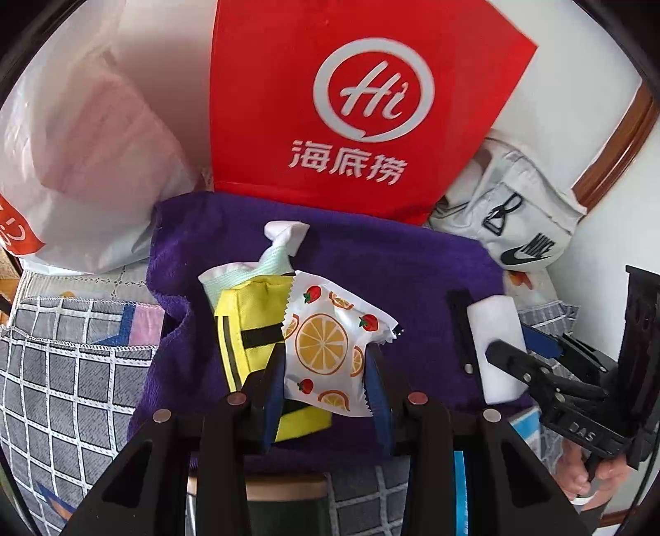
the spot at pixel (x=298, y=450) depth from viewpoint: 0.140 metres.
nearer the camera, the spot at pixel (x=265, y=117) or the spot at pixel (x=170, y=230): The spot at pixel (x=265, y=117).
spatial distance the spot at pixel (x=330, y=236) to the spot at pixel (x=265, y=117): 0.126 metres.
distance camera to the spot at pixel (x=347, y=431): 0.168 metres.
lens-to-spot at pixel (x=536, y=265) distance: 0.326 metres.
the spot at pixel (x=330, y=236) camera range: 0.240 metres.
range to the spot at pixel (x=422, y=115): 0.148 metres.
estimated 3D distance, the spot at pixel (x=298, y=450) to the spot at pixel (x=536, y=265): 0.449 metres.
